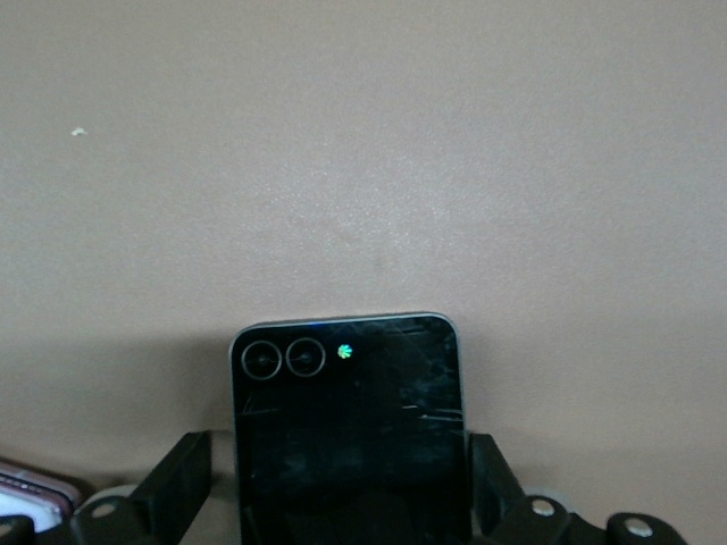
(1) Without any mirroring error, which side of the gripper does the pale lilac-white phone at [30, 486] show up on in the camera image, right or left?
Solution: left
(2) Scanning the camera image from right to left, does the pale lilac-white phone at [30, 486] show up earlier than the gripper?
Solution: no
